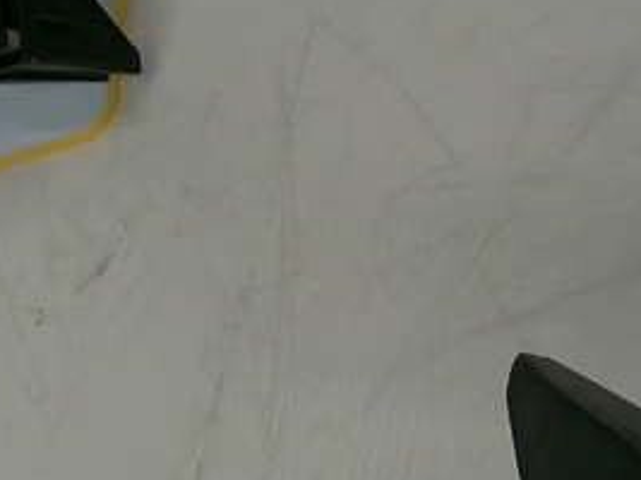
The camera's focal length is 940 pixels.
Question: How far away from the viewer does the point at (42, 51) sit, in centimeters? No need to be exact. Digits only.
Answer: 47

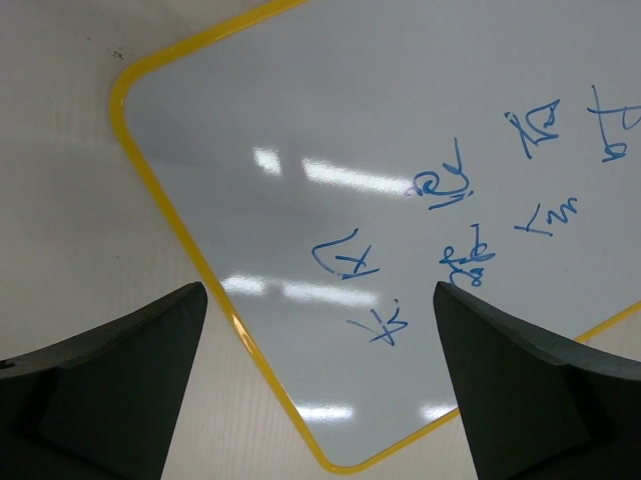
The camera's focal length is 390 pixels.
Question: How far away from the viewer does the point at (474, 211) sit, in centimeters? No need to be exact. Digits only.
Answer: 24

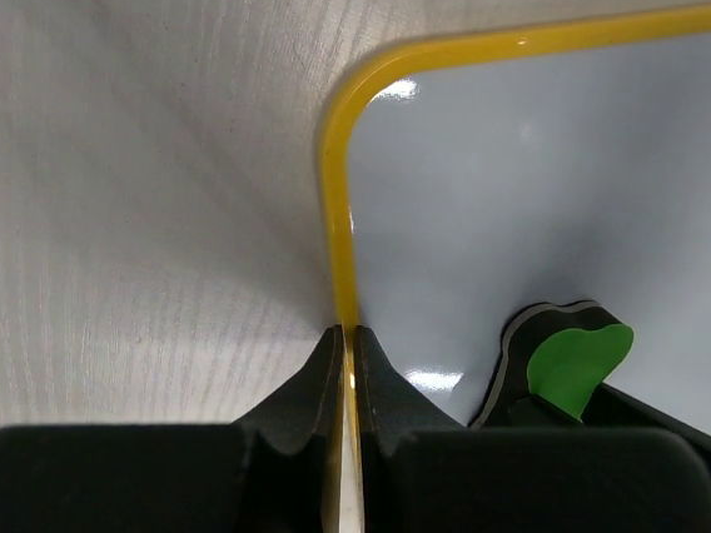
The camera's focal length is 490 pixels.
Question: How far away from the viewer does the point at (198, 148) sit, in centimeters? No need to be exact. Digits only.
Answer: 11

